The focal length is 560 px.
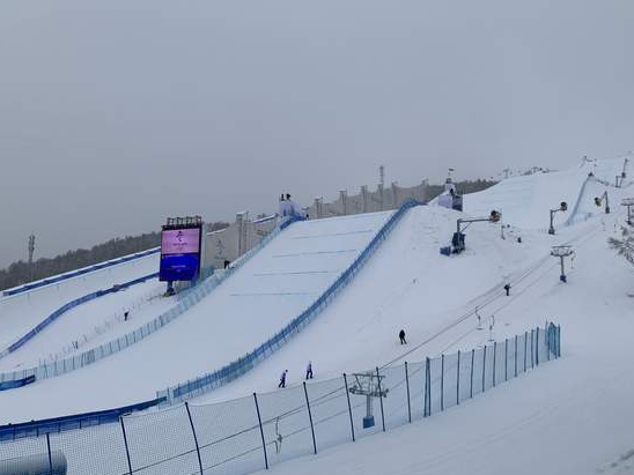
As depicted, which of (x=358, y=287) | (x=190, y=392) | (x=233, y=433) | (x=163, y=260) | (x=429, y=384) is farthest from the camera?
(x=163, y=260)

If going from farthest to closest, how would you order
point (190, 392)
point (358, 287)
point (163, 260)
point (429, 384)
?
point (163, 260) → point (358, 287) → point (190, 392) → point (429, 384)

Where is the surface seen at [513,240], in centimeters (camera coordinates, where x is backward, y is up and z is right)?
(-5150, -33, 1816)

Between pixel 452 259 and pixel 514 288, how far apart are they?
5574 millimetres

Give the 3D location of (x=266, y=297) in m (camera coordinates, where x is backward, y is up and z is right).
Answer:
(-41.39, -4.49, -3.76)

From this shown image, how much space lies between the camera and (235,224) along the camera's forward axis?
5959cm

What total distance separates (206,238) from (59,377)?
80.9 feet

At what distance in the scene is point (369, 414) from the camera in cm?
1439

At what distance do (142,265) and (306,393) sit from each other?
54.4m

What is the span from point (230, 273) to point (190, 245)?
4883 millimetres

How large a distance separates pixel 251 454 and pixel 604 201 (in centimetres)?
8010

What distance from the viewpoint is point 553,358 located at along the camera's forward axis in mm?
24196

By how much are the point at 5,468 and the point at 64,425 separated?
12056 millimetres

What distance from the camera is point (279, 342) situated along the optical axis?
32.6m

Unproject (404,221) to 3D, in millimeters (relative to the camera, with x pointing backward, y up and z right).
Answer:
(-51529, 1491, 8083)

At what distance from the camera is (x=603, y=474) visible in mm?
9720

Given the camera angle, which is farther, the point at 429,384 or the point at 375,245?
the point at 375,245

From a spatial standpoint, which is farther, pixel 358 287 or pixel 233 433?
pixel 358 287

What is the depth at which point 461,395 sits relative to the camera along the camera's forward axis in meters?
17.3

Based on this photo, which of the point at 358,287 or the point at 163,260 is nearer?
the point at 358,287

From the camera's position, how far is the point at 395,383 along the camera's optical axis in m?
15.3

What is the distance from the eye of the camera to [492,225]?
55.2 meters

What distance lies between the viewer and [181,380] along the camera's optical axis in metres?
29.5
